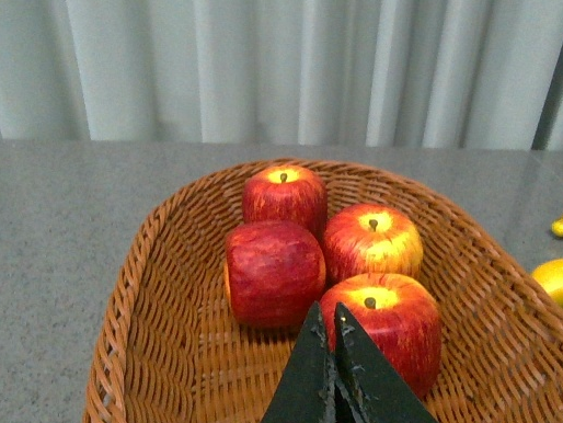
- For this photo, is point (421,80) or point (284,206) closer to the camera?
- Point (284,206).
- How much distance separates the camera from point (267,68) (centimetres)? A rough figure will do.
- 62 centimetres.
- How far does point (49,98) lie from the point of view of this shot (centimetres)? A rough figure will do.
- 64 centimetres.
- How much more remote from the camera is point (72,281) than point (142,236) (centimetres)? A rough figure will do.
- 6 centimetres.
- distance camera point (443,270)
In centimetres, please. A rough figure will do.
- 32 centimetres.
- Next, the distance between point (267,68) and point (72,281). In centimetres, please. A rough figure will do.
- 40 centimetres.
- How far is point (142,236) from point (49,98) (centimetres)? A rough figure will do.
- 46 centimetres.
